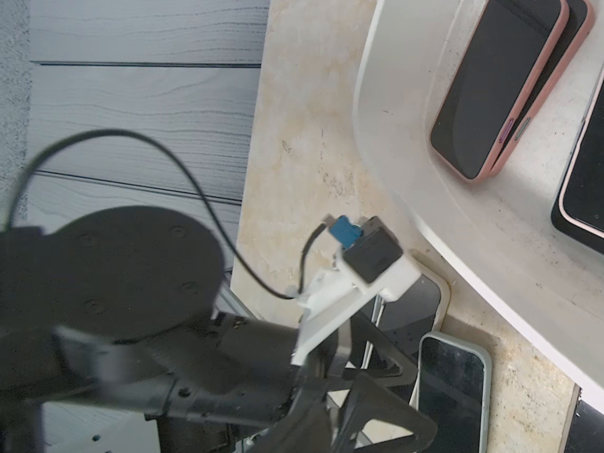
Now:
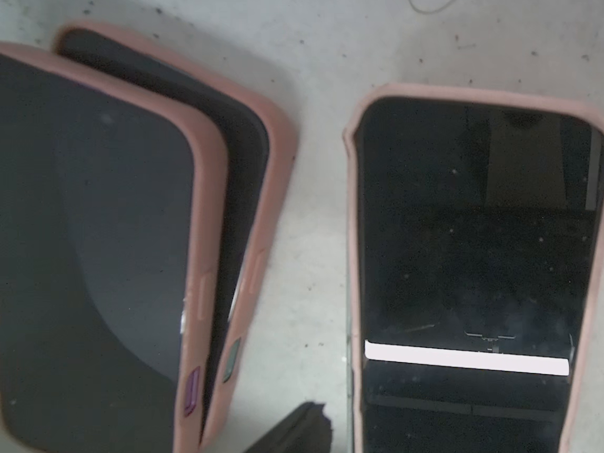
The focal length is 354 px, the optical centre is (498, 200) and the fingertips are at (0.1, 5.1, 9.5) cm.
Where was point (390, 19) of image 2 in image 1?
out of view
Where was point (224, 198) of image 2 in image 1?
[557, 40]
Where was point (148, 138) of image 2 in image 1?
[547, 5]
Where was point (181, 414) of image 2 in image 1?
[497, 141]
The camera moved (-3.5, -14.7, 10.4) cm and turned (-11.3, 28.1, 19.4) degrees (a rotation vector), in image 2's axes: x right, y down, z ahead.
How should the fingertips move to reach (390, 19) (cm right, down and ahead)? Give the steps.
Match in image 1: out of view, so can't triangulate
Depth by eye ≈ 10.9 cm
Right of the camera ≈ -3.4 cm
Down from the camera ≈ -5.2 cm
From the fingertips = (right, down, depth) - fingertips = (-3.4, -5.2, 10.9) - (0.1, 5.1, 9.5) = (-3.5, -10.3, 1.4) cm
Between the fingers? no
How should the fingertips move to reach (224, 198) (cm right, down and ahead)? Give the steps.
Match in image 1: (557, 40)
Lens distortion: small, but non-square pixels can throw off triangulation
Depth by eye ≈ 11.9 cm
Right of the camera = (x - centre x) · depth / focal length = (224 - 498) · 11.9 / 354 = -9.2 cm
Down from the camera = (y - centre y) · depth / focal length = (198 - 200) · 11.9 / 354 = -0.1 cm
From the fingertips = (right, down, depth) - fingertips = (-9.2, -0.1, 11.9) - (0.1, 5.1, 9.5) = (-9.3, -5.2, 2.4) cm
Between the fingers? no
